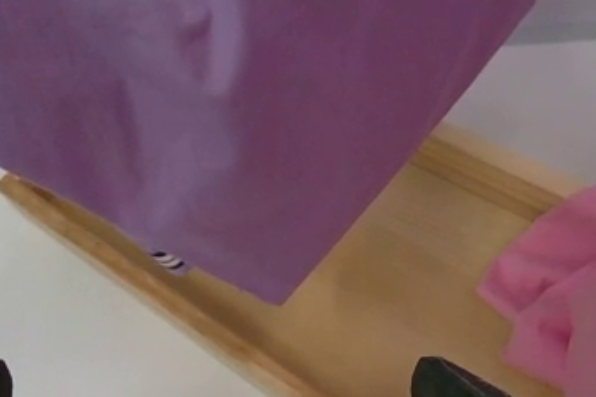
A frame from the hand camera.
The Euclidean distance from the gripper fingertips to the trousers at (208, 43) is 0.123m.
